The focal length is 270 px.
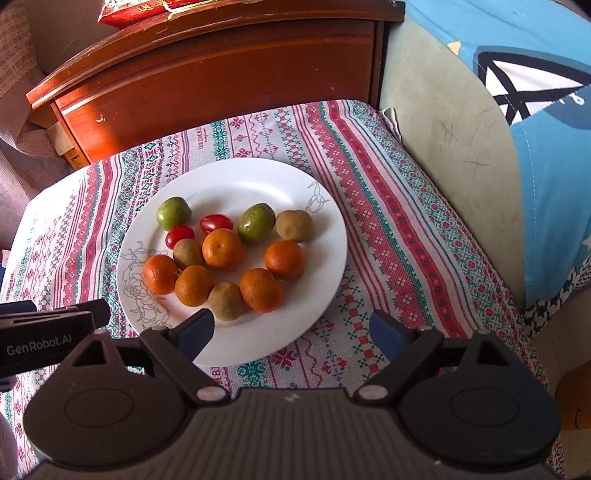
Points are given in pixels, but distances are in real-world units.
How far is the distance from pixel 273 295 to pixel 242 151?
0.195 m

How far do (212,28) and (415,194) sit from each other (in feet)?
0.898

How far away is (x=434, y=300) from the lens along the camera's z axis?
192 millimetres

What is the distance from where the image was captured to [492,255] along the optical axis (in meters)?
0.198

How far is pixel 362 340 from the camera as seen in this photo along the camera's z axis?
0.613 ft

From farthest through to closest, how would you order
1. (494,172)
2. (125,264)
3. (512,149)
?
(125,264) → (494,172) → (512,149)

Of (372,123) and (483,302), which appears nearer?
(483,302)

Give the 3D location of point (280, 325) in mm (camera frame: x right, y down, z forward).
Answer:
(-8, 54, 186)

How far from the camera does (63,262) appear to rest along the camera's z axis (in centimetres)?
23.4

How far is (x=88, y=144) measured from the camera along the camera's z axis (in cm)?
30.0

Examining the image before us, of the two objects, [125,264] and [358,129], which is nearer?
[125,264]

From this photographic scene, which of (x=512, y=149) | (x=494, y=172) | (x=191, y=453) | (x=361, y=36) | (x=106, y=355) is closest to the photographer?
(x=191, y=453)

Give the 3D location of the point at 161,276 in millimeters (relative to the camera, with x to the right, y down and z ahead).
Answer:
(-98, 21, 191)

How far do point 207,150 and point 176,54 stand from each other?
0.129m

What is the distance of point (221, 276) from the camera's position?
21.4 cm

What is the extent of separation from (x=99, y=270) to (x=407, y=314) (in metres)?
0.287

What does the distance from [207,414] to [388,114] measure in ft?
1.255

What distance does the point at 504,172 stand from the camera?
6.43 inches

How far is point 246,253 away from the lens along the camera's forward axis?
0.224 meters

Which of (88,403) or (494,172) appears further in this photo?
(494,172)

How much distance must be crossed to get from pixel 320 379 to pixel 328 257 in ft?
0.299

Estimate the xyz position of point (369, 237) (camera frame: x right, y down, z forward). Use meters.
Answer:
(0.067, -0.010, 0.230)

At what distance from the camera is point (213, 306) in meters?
0.182
